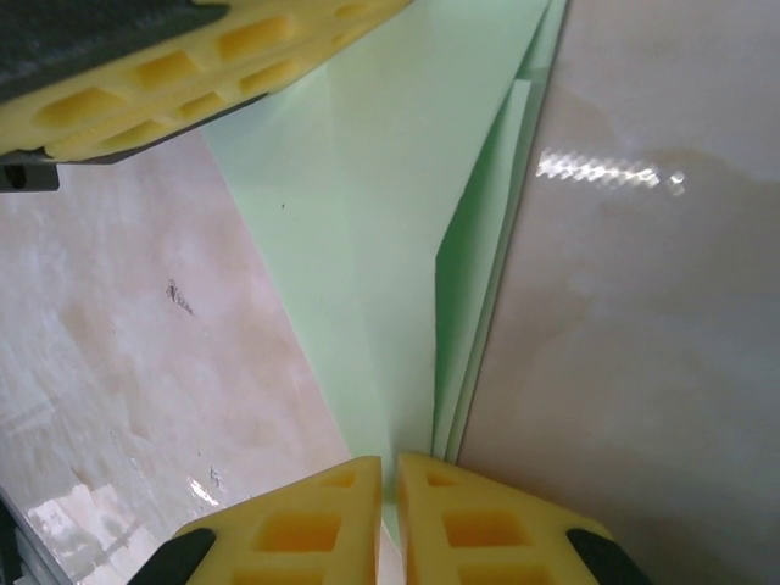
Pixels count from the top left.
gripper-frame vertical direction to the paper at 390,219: up
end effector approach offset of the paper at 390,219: 1.1 cm
